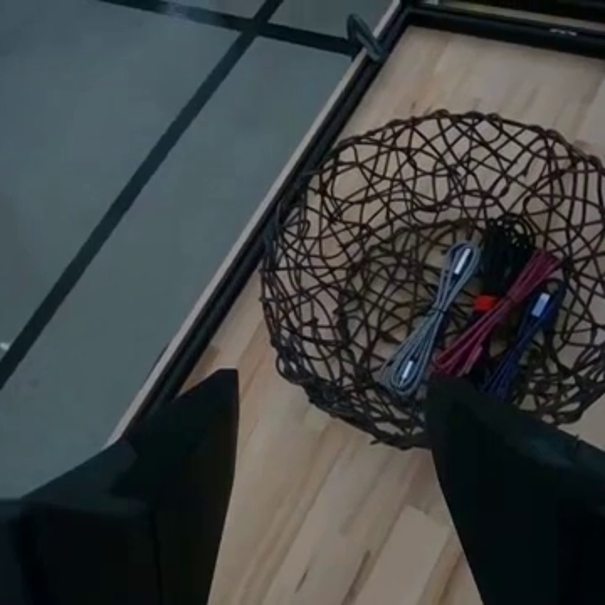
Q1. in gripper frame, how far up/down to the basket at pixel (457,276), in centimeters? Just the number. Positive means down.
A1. +9.4

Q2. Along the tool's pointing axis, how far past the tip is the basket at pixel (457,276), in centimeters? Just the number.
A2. 40.1

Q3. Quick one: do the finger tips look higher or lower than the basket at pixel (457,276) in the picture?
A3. lower

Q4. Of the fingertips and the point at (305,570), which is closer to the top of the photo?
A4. the fingertips

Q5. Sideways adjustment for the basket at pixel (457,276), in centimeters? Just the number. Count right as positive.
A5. +14.5

